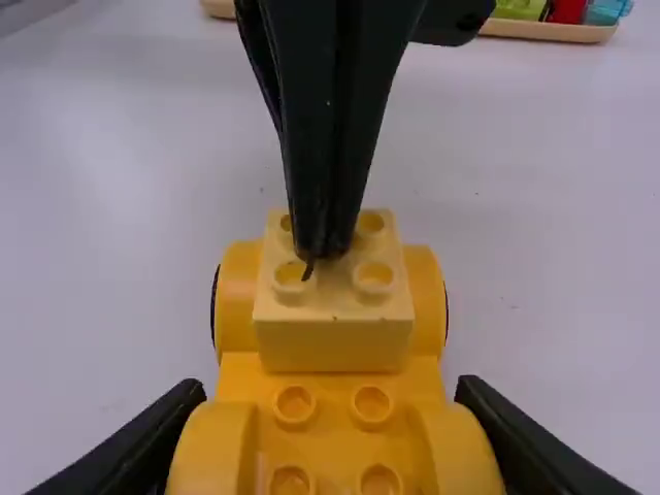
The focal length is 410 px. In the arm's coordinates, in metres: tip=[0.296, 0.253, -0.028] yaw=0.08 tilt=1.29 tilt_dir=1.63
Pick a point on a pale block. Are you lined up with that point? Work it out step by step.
Pale block: pixel (332, 343)
Spot straight below the gripper: (334, 400)
Offset right in the picture ≈ -0.001 m
Offset up in the picture ≈ 0.003 m
Picture right, in the arm's axes = (cos(yaw), sin(yaw)) = (cos(0.08), sin(0.08)) = (0.997, 0.080)
Picture up, in the arm's axes = (-sin(yaw), cos(yaw)) = (-0.080, 0.997)
Move = offset right × picture right + offset up × picture up = -0.001 × (0.997, 0.080) + 0.003 × (-0.080, 0.997) = (-0.001, 0.003) m
New position = tip + move = (0.296, 0.253) + (-0.001, 0.003) = (0.295, 0.256) m
Length of the move = √((-0.001)² + 0.003²) = 0.003 m
Lined up (within 0.02 m)? 0.003 < 0.02, so yes
